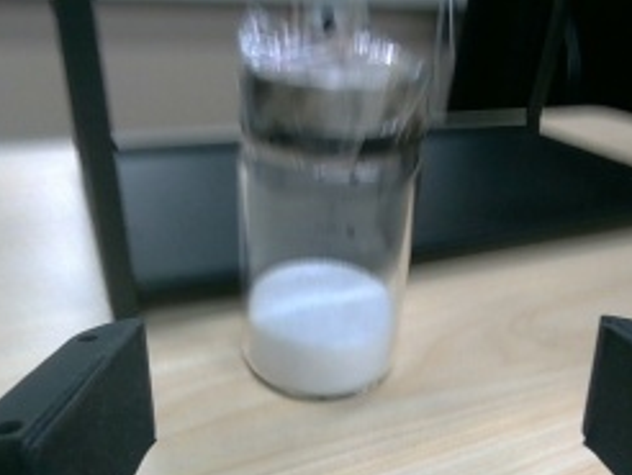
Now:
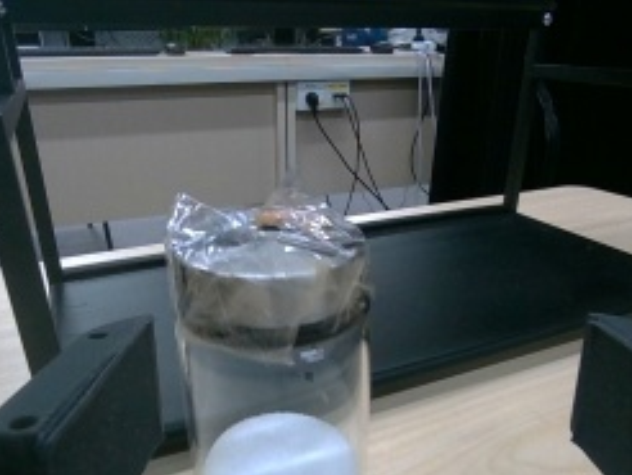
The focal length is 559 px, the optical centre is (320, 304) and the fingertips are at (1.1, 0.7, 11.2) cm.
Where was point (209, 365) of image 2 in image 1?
[270, 187]
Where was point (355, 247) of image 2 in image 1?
[413, 71]
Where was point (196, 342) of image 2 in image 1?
[264, 157]
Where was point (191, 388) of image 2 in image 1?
[246, 224]
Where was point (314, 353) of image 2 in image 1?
[372, 172]
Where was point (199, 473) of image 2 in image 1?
[246, 302]
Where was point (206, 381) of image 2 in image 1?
[264, 203]
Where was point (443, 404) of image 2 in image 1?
[468, 277]
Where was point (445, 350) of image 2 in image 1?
[474, 232]
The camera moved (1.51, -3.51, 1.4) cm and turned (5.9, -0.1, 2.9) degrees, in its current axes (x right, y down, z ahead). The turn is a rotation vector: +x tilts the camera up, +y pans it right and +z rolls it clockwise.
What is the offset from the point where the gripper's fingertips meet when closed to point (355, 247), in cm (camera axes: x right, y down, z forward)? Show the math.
Same point in image 1: (413, 71)
Lens distortion: small
Corrected for the turn = (413, 71) rotated by (-5.9, 0.1, -2.9) degrees = (401, 132)
Parallax in y = 132 - 247 = -115 px
Pixels from centre = 132 - 304 = -172 px
Depth = (focal length · move down - pixels from centre · move ahead) / parallax = (559 · (-3.51) - (-172) · 1.4) / (-115) = (-1962.09 - (-240.8)) / (-115) = -1721.29 / (-115) = 15.0 cm
Right of the camera = (x - centre x) · depth / focal length = (355 - 320) · 15.0 / 559 = 0.9 cm
Down from the camera = (y - centre y) · depth / focal length = (247 - 304) · 15.0 / 559 = -1.5 cm
From the fingertips = (right, down, depth) - fingertips = (0.9, -1.5, 15.0) - (1.1, 0.7, 11.2) = (-0.2, -2.2, 3.8) cm
Is that point where the fingertips would close? no
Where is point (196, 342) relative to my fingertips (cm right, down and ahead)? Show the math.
Same point in image 1: (264, 157)
Lens distortion: small
Corrected for the turn = (264, 157) rotated by (-5.9, 0.1, -2.9) degrees = (260, 220)
Parallax in y = 220 - 342 = -122 px
Pixels from centre = 220 - 304 = -84 px
Depth = (focal length · move down - pixels from centre · move ahead) / parallax = (559 · (-3.51) - (-84) · 1.4) / (-122) = (-1962.09 - (-117.6)) / (-122) = -1844.49 / (-122) = 15.1 cm
Right of the camera = (x - centre x) · depth / focal length = (196 - 320) · 15.1 / 559 = -3.3 cm
Down from the camera = (y - centre y) · depth / focal length = (342 - 304) · 15.1 / 559 = 1.0 cm
From the fingertips = (right, down, depth) - fingertips = (-3.3, 1.0, 15.1) - (1.1, 0.7, 11.2) = (-4.4, 0.3, 3.9) cm
Is that point where the fingertips would close? no
